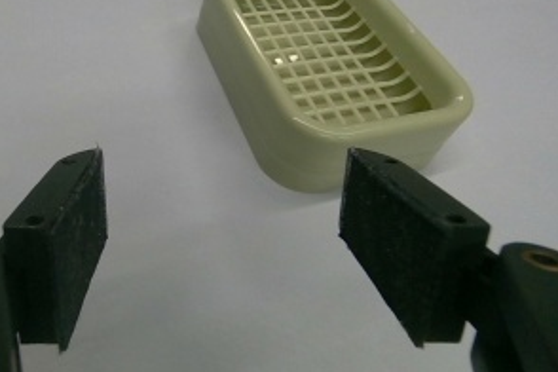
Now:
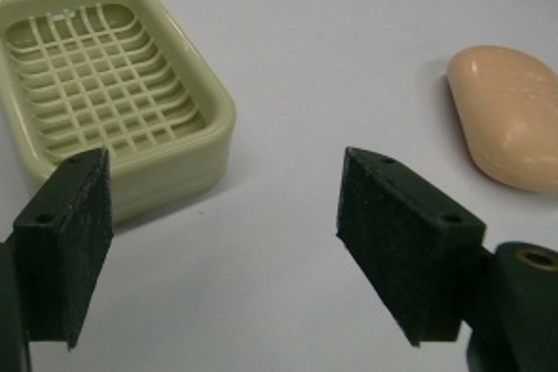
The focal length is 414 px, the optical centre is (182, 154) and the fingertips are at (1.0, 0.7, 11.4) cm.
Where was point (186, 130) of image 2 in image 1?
[405, 108]
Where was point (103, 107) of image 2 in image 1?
[323, 76]
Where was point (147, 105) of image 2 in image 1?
[364, 80]
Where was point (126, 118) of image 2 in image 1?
[347, 89]
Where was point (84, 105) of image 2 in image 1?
[306, 72]
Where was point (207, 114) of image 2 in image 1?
[433, 96]
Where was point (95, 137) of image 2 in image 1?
[324, 103]
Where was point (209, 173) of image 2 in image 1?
[424, 155]
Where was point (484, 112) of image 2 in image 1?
out of view
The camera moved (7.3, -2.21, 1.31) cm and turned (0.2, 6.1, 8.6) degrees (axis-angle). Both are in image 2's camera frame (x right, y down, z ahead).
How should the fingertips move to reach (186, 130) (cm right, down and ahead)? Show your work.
In image 1: (405, 108)
Lens distortion: small
Corrected for the turn = (405, 108) rotated by (-0.2, -6.1, -8.6) degrees = (342, 84)
Disparity in x = 342 − 186 = 156 px
Pixels from centre = 342 − 182 = 160 px
Depth = (focal length × move right − pixels from centre × move ahead) ÷ disparity = (414 × 7.3 − 160 × 1.31) ÷ 156 = (3022.2 − 209.6) ÷ 156 = 2812.6 ÷ 156 = 18.0 cm
Right of the camera = (x − centre x) × depth ÷ focal length = (186 − 182) × 18.0 ÷ 414 = 0.2 cm
Down from the camera = (y − centre y) × depth ÷ focal length = (130 − 154) × 18.0 ÷ 414 = -1.0 cm
Offset = (right, down, depth) − fingertips = (0.2, -1.0, 18.0) − (1.0, 0.7, 11.4) = (-0.8, -1.7, 6.6) cm
Between the fingers? no
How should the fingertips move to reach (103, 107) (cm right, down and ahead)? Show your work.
In image 1: (323, 76)
Lens distortion: small
Corrected for the turn = (323, 76) rotated by (-0.2, -6.1, -8.6) degrees = (263, 63)
Disparity in x = 263 − 103 = 160 px
Pixels from centre = 263 − 182 = 81 px
Depth = (focal length × move right − pixels from centre × move ahead) ÷ disparity = (414 × 7.3 − 81 × 1.31) ÷ 160 = (3022.2 − 106.11) ÷ 160 = 2916.09 ÷ 160 = 18.2 cm
Right of the camera = (x − centre x) × depth ÷ focal length = (103 − 182) × 18.2 ÷ 414 = -3.5 cm
Down from the camera = (y − centre y) × depth ÷ focal length = (107 − 154) × 18.2 ÷ 414 = -2.1 cm
Offset = (right, down, depth) − fingertips = (-3.5, -2.1, 18.2) − (1.0, 0.7, 11.4) = (-4.5, -2.8, 6.8) cm
Between the fingers? no
